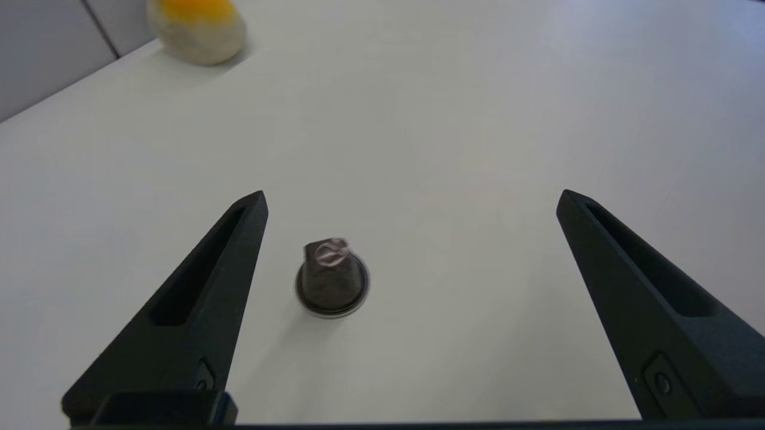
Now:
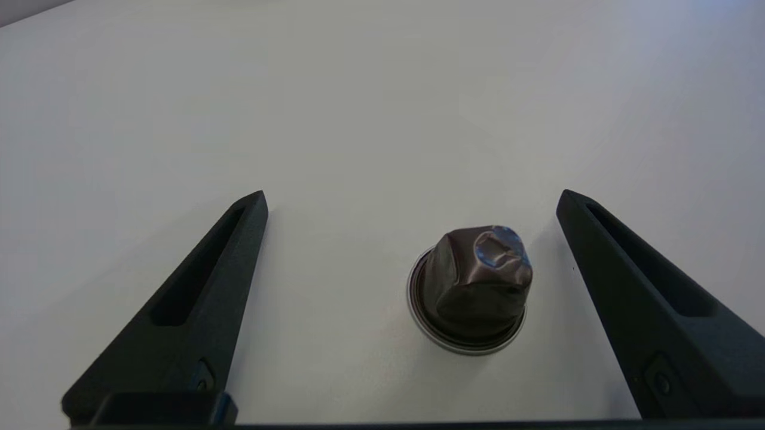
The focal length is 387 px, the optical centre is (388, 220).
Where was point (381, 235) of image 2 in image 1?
[283, 251]
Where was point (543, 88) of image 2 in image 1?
[404, 132]
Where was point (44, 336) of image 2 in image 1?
[63, 342]
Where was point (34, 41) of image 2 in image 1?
[20, 134]
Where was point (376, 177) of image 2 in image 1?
[281, 212]
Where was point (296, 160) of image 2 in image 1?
[225, 206]
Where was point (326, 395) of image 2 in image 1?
[248, 354]
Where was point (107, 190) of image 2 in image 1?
[92, 242]
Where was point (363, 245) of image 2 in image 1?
[271, 259]
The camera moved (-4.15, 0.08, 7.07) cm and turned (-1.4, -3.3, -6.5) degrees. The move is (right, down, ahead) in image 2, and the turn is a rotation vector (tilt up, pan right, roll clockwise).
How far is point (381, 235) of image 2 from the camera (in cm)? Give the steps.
Match in image 1: (283, 251)
Lens distortion: small
Without the rotation = (283, 251) rotated by (1.4, 3.3, 6.5) degrees = (304, 231)
Shift in x = 304 − 381 = -77 px
Pixels from centre = 304 − 388 = -84 px
Depth = (focal length × move right − pixels from centre × move ahead) ÷ shift = (387 × (-4.15) − (-84) × 7.07) ÷ (-77) = (-1606.05 − (-593.88)) ÷ (-77) = -1012.17 ÷ (-77) = 13.1 cm
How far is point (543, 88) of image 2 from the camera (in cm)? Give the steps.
Match in image 1: (404, 132)
Lens distortion: small
Without the rotation = (404, 132) rotated by (1.4, 3.3, 6.5) degrees = (437, 125)
Shift in x = 437 − 543 = -106 px
Pixels from centre = 437 − 388 = 49 px
Depth = (focal length × move right − pixels from centre × move ahead) ÷ shift = (387 × (-4.15) − 49 × 7.07) ÷ (-106) = (-1606.05 − 346.43) ÷ (-106) = -1952.48 ÷ (-106) = 18.4 cm
